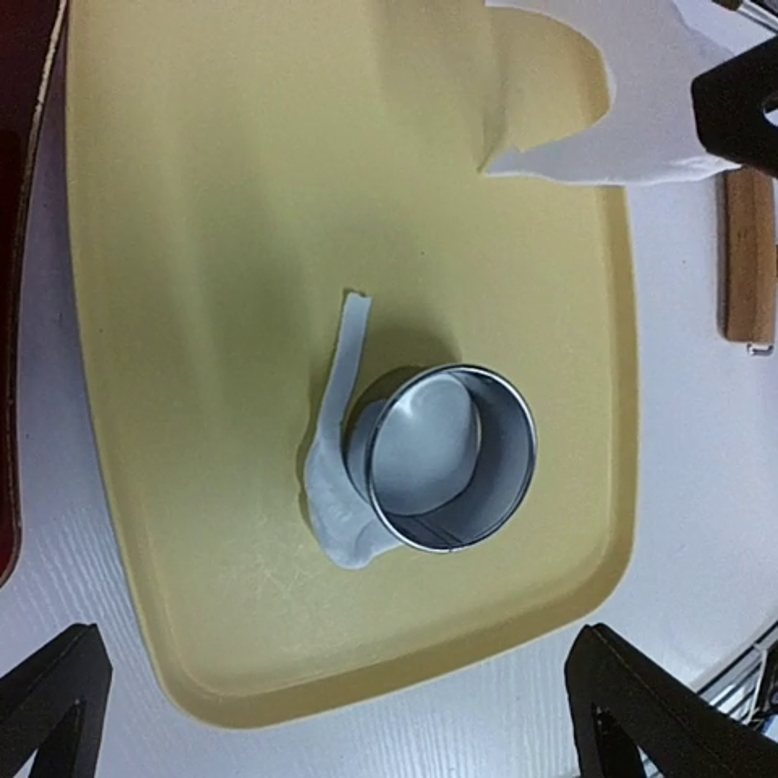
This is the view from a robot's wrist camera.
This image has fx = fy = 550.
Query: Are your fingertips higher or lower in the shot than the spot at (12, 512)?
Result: lower
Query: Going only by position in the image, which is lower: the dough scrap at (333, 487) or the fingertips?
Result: the fingertips
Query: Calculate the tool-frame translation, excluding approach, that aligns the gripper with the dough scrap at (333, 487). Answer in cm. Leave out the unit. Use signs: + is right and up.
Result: -0.5, -3.2
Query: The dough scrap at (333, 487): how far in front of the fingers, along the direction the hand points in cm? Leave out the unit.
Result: 9.7
